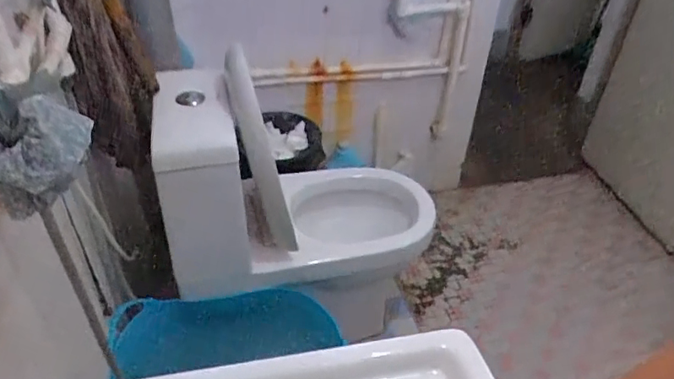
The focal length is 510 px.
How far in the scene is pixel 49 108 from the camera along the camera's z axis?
40.9 cm

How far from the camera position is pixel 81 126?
0.42 m

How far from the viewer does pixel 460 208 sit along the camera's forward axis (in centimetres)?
203.1

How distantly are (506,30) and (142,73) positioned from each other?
1.49 meters

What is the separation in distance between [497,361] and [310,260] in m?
0.72

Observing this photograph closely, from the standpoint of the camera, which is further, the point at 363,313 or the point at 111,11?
the point at 363,313

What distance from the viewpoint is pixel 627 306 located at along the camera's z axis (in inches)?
65.14

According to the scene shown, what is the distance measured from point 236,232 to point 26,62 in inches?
21.47

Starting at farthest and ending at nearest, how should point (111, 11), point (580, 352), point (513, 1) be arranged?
point (513, 1) > point (580, 352) > point (111, 11)

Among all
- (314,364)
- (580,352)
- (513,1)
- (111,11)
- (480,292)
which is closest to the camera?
(314,364)

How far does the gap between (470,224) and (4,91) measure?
1820mm

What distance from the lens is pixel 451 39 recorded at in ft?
5.52

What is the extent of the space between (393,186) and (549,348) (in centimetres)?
68.6

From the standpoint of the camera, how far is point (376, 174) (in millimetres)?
1429

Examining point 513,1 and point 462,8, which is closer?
point 462,8

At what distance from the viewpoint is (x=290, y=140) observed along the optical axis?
5.210 ft

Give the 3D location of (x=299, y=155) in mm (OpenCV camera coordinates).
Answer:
(-119, -106, 1615)

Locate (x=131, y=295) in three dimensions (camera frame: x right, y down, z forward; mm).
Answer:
(-437, 224, 1064)

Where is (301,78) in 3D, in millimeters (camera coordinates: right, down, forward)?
(-112, -349, 1633)

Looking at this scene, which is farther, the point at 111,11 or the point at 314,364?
the point at 111,11

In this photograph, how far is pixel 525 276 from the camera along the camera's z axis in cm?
177.4

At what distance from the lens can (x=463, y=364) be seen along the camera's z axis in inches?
19.26

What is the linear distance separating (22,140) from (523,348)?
149.7 cm
